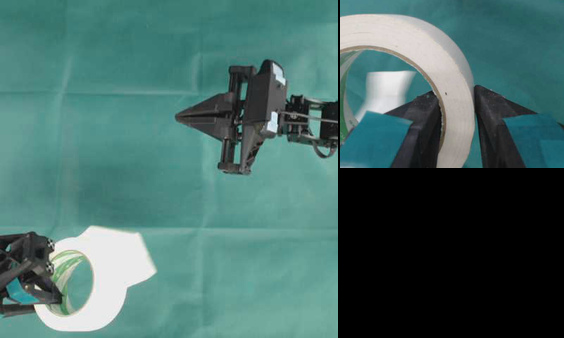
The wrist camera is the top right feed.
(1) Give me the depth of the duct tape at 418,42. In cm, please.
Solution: 11.8 cm
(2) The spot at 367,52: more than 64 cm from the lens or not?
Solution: no
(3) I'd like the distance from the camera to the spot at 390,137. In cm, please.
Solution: 7.7 cm
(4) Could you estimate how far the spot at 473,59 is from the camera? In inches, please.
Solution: 13.2 in
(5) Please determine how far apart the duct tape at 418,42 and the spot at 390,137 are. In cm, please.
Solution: 5.4 cm
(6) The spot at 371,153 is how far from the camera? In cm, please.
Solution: 7.0 cm
